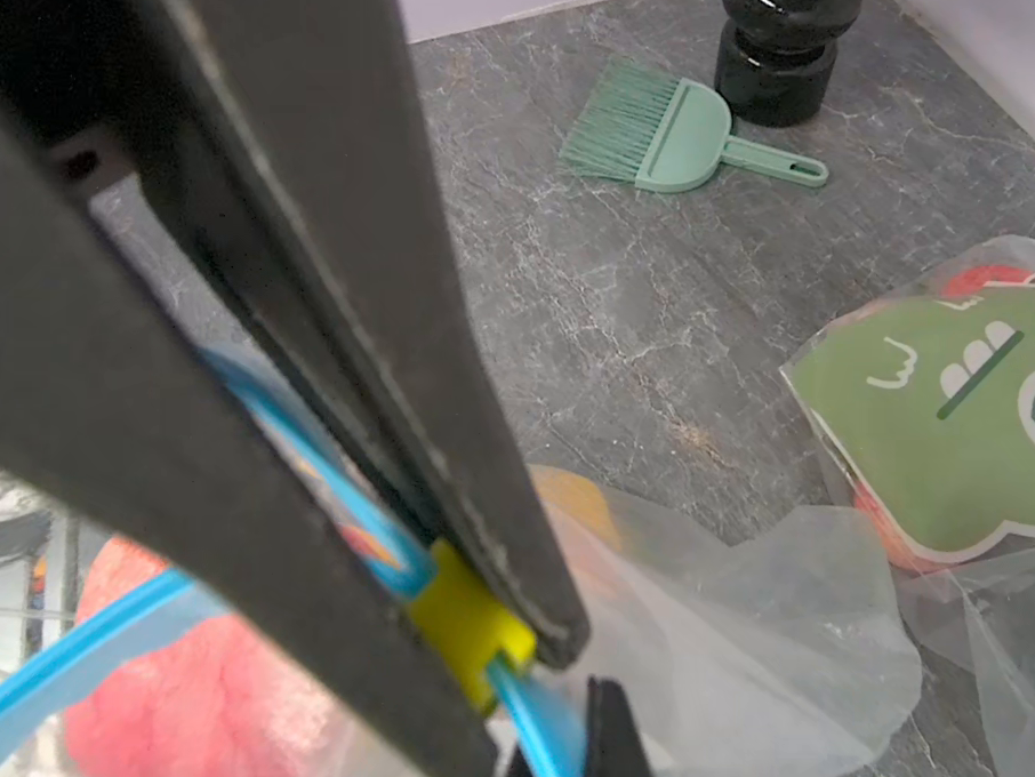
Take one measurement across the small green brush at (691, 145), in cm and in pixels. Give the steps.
Real span ≈ 18.6 cm
Edges: (584, 110), (816, 187)
Apparent span = √((816 - 584)² + (187 - 110)²) = 244 px
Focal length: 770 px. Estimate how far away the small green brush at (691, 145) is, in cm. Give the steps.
Distance from the camera = focal length · real span / apparent span = 770 · 18.6 / 244 = 58.7 cm
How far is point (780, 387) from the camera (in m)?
0.476
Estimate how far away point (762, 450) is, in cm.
45.1
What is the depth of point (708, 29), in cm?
69.2
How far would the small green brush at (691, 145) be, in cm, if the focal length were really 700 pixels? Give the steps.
Distance from the camera = focal length · real span / apparent span = 700 · 18.6 / 244 = 53.4 cm
